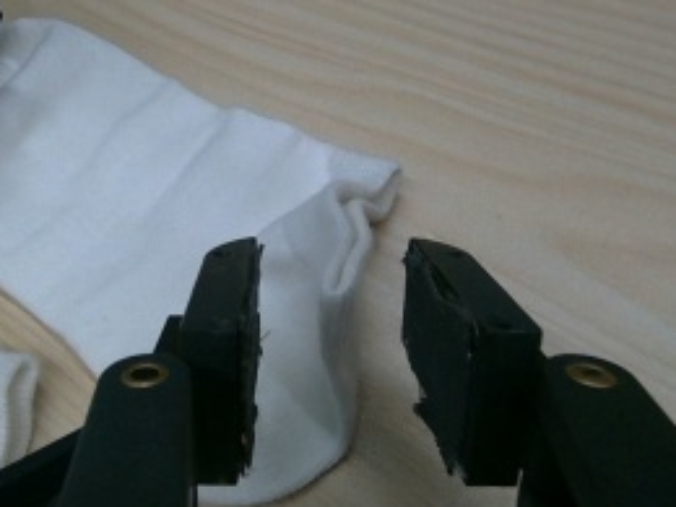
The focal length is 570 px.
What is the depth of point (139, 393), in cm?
6.5
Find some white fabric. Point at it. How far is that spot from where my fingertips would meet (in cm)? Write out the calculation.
Where the fingertips would meet: at (327, 282), depth ≈ 11.2 cm
White fabric: at (105, 178), depth ≈ 16.4 cm
Forward = object depth − fingertip depth = 16.4 − 11.2 = 5.2 cm
Right of the fingertips ≈ -6.0 cm
Down from the fingertips ≈ -2.7 cm
Straight-line distance = √(forward² + right² + down²) = √(5.2² + (-6.0)² + (-2.7)²) = 8.4 cm
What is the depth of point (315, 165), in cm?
14.9
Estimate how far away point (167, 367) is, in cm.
7.0
